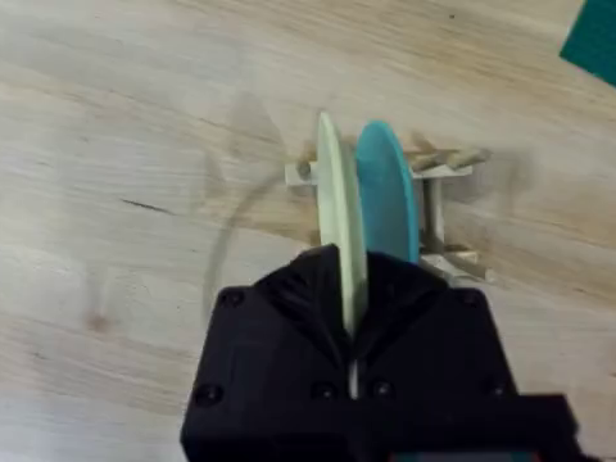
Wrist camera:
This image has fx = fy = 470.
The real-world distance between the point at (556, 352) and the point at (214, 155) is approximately 27.9 centimetres.
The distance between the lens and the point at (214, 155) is 32.3 centimetres.
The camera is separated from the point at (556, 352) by 32.8 centimetres.
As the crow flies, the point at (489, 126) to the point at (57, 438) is 36.4 centimetres.
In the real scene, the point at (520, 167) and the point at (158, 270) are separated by 26.1 centimetres, point to point.
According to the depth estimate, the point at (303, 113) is 32.1 centimetres from the camera.
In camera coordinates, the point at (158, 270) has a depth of 32.6 centimetres.
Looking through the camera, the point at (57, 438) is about 33.2 centimetres away.
